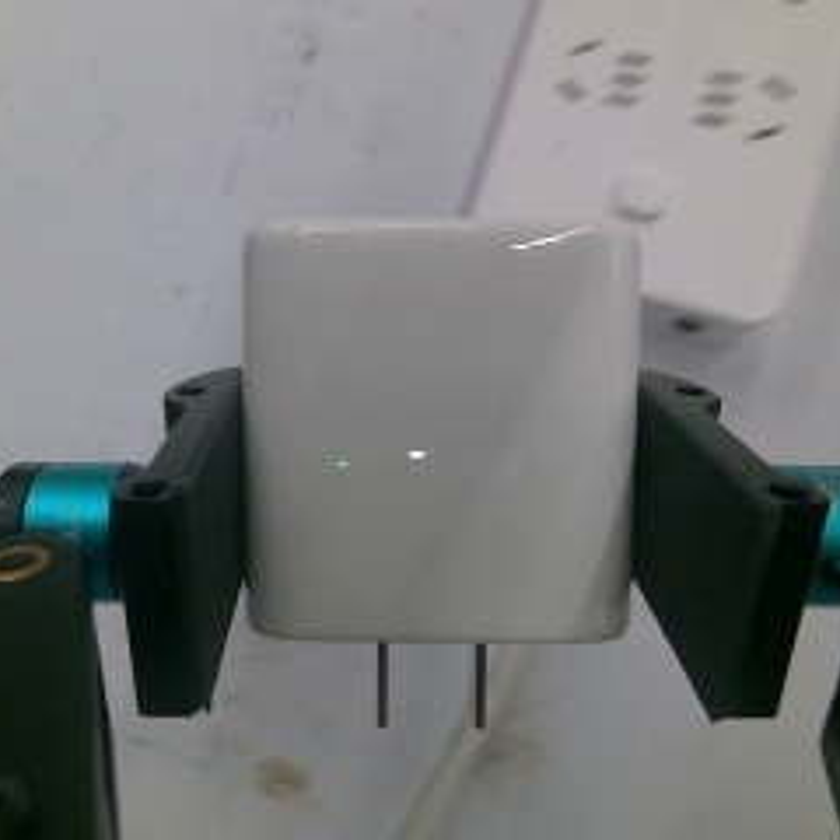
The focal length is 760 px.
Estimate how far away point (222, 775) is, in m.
0.233
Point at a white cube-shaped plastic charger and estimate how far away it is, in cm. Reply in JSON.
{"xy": [442, 327], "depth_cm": 9.0}
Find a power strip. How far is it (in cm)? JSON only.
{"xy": [677, 96], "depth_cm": 21.3}
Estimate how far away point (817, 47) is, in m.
0.209
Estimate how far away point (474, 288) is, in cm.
9.0
